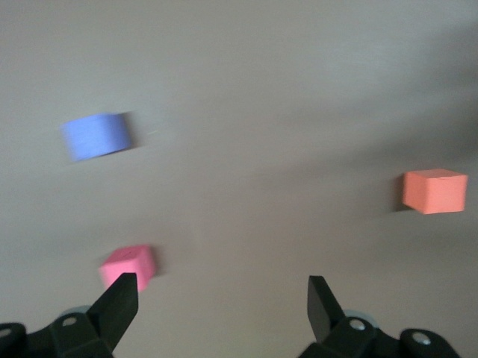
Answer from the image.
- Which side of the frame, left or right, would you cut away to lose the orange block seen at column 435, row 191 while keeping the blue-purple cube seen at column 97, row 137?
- Right.
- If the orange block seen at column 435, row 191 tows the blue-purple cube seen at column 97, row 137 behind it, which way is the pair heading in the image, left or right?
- Right.
